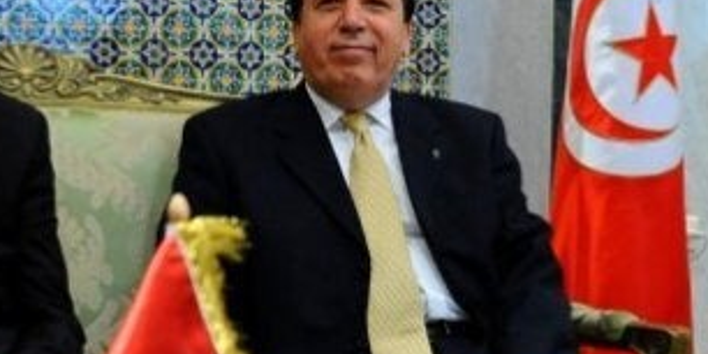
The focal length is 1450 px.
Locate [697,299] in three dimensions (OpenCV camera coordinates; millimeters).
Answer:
(961, 343, 4098)

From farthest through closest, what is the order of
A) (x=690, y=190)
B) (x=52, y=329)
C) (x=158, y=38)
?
(x=690, y=190) > (x=158, y=38) > (x=52, y=329)

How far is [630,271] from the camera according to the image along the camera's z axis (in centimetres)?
342

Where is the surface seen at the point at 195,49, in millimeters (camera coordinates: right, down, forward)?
(-368, -295, 3363)

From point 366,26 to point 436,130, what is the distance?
0.26m

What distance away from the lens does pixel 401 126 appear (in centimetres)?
286

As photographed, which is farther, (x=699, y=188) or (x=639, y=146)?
(x=699, y=188)

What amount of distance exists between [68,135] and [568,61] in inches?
53.8

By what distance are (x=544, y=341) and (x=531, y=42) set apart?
130 cm

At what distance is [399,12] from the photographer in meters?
2.85

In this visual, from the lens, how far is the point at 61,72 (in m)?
3.00

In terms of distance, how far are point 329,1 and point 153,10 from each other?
25.2 inches

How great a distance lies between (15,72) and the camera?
116 inches

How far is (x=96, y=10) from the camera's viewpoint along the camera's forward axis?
327 cm

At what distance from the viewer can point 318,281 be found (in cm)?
264

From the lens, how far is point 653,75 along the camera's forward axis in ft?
11.1

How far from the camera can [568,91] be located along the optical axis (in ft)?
11.2

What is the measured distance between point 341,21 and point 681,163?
42.9 inches

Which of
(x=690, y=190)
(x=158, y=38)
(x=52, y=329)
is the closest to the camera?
(x=52, y=329)

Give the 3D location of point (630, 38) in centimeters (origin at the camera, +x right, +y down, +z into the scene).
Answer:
(64, -32, 337)

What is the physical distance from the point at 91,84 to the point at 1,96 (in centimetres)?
46

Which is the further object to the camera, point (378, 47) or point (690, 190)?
point (690, 190)
